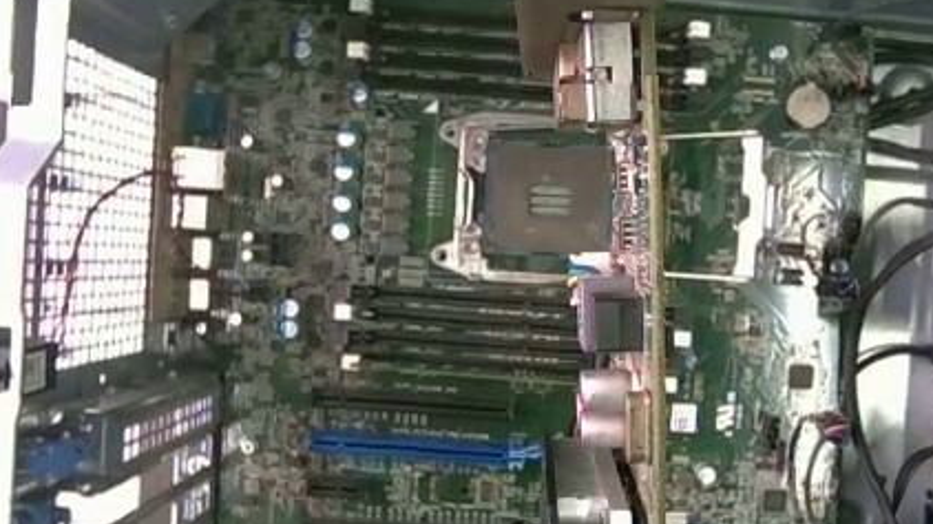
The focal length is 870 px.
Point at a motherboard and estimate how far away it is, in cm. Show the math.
Location: (430, 255)
Edges: (208, 326), (855, 287)
Apparent size = sqrt((855 - 208)**2 + (326 - 287)**2) = 648 px
Real size ~ 29.2 cm
Depth = focal length * real size / apparent size = 870 * 29.2 / 648 = 39.2 cm
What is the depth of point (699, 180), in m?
0.395
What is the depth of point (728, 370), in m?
0.398
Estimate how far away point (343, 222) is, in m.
0.393
